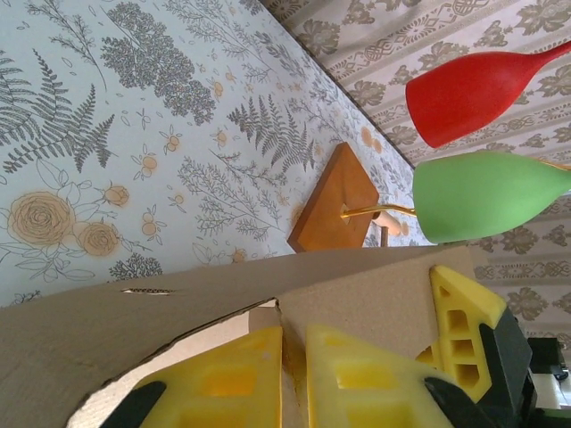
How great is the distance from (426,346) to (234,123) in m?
0.322

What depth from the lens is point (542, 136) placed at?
651 millimetres

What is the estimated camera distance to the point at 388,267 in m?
0.147

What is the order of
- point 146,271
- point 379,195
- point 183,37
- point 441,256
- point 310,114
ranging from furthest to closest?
point 379,195
point 310,114
point 183,37
point 146,271
point 441,256

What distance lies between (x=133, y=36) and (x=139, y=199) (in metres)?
0.158

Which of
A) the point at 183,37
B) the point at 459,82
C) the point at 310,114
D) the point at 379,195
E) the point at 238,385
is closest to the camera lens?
the point at 238,385

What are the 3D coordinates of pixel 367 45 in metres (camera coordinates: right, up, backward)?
(0.121, 0.262, -0.533)

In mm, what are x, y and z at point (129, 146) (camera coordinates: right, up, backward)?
(-140, 60, -306)

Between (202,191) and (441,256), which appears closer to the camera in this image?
(441,256)

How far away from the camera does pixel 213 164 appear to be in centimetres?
37.2

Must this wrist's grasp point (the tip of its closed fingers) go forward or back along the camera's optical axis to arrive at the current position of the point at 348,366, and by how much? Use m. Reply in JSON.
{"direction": "back", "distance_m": 0.022}

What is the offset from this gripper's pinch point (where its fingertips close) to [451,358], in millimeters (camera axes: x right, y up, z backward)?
(74, -33, -67)

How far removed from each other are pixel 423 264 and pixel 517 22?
474 mm

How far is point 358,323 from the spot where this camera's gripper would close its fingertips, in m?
0.037

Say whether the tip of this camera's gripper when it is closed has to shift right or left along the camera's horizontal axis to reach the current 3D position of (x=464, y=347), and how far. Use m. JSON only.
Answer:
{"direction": "right", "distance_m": 0.081}

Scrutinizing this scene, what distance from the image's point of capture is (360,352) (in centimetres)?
7.4

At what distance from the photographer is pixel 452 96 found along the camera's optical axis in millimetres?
344

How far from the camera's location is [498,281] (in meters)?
0.754

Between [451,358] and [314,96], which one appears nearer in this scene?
[451,358]

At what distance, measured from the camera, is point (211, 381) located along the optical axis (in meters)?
0.073

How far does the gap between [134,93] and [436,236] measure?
309 mm

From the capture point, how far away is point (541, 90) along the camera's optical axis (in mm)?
557

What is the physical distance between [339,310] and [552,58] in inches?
13.45

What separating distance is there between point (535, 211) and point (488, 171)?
0.169 ft

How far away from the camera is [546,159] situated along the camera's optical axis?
27.83 inches

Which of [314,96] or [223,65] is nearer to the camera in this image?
[223,65]

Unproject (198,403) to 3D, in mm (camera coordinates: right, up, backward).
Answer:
(-16, -33, -61)
